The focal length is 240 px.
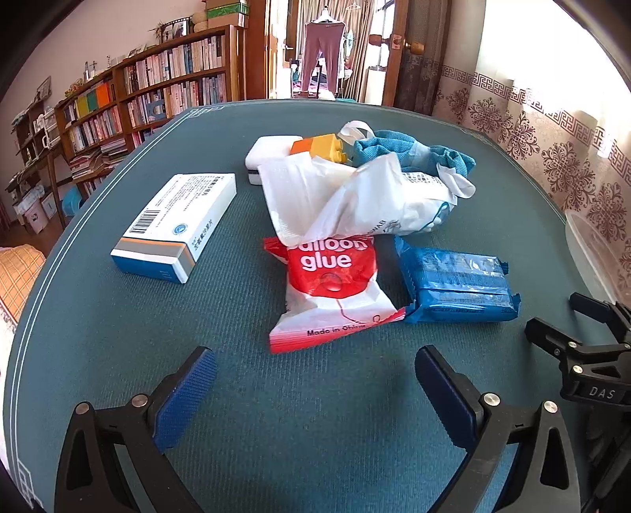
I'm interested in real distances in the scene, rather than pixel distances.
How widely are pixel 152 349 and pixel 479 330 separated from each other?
0.200 meters

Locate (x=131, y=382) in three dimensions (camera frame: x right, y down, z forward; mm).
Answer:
(-103, 58, 96)

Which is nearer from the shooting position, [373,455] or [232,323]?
[373,455]

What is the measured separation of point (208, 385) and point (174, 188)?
0.159 metres

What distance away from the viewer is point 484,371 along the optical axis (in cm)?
11.4

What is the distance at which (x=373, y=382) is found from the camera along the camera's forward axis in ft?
0.364

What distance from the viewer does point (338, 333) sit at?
0.356 ft

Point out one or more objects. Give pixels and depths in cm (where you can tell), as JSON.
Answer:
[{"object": "bookcase", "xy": [158, 87]}, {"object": "blue foil-wrapped pack", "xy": [458, 284], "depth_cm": 12.5}, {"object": "white rectangular case", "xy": [268, 152], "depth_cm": 19.0}, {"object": "white medicine box", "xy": [178, 227], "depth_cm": 14.0}, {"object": "teal cloth-covered table", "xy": [118, 355], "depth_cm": 10.4}, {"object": "crumpled teal cloth", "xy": [414, 152], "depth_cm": 16.5}]

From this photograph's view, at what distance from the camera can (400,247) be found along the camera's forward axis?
0.143 meters

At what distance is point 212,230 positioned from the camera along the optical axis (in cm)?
16.5

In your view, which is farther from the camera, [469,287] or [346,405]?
[469,287]

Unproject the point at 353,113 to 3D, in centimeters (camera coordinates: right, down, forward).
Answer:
(6.8, -30.6, 37.7)

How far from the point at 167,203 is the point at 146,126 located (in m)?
1.585

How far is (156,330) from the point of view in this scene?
0.118 m

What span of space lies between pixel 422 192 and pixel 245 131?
28.4cm

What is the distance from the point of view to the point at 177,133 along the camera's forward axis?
0.311 meters

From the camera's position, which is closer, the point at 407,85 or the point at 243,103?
the point at 243,103

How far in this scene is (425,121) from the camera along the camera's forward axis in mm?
411
